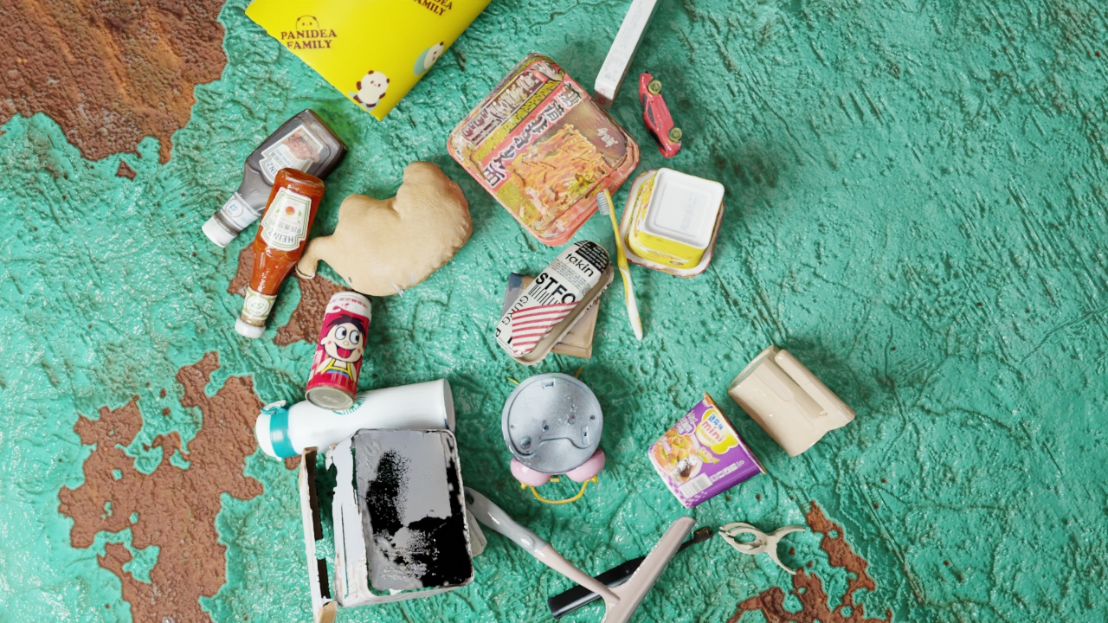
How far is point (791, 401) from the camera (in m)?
0.857
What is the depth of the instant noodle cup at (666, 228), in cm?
90.9
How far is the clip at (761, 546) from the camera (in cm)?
93.6
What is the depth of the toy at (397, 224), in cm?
94.1
